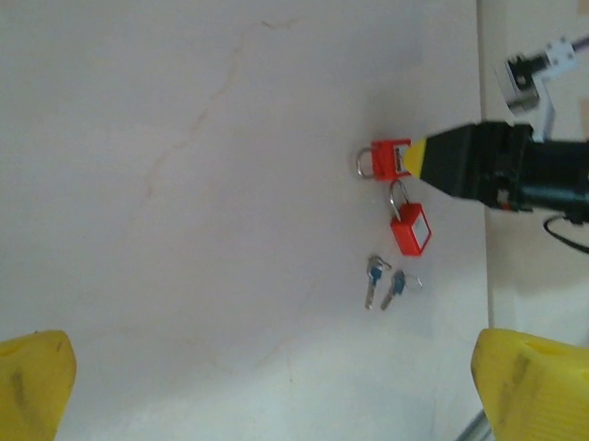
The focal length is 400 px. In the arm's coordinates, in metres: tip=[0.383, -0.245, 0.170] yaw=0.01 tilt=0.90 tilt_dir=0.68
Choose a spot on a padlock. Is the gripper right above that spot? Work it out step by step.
Padlock: at (412, 233)
Spot straight below the gripper: (64, 287)
Gap right in the image ≈ 0.327 m
Gap up in the image ≈ 0.021 m
Image right, in the arm's axes = (cos(yaw), sin(yaw)) = (cos(0.01), sin(0.01)) = (1.000, 0.010)
Image up, in the arm's axes = (-sin(yaw), cos(yaw)) = (-0.010, 1.000)
Move = gap right * image right + gap up * image up = 0.327 * (1.000, 0.010) + 0.021 * (-0.010, 1.000) = (0.327, 0.024) m
New position = tip + move = (0.383, -0.245) + (0.327, 0.024) = (0.710, -0.221) m
Distance to move = sqrt(0.327^2 + 0.024^2) = 0.328 m
Lined up (within 0.02 m)? 0.328 >= 0.02, so no
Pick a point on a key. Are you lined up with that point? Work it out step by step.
Key: at (399, 279)
Spot straight below the gripper: (64, 287)
Gap right in the image ≈ 0.335 m
Gap up in the image ≈ -0.029 m (as if seen from straight overhead; perspective puts the point's pixel above the landing spot)
Image right, in the arm's axes = (cos(yaw), sin(yaw)) = (cos(0.01), sin(0.01)) = (1.000, 0.010)
Image up, in the arm's axes = (-sin(yaw), cos(yaw)) = (-0.010, 1.000)
Move = gap right * image right + gap up * image up = 0.335 * (1.000, 0.010) + (-0.029) * (-0.010, 1.000) = (0.335, -0.026) m
New position = tip + move = (0.383, -0.245) + (0.335, -0.026) = (0.718, -0.271) m
Distance to move = sqrt(0.335^2 + (-0.026)^2) = 0.336 m
Lined up (within 0.02 m)? 0.336 >= 0.02, so no
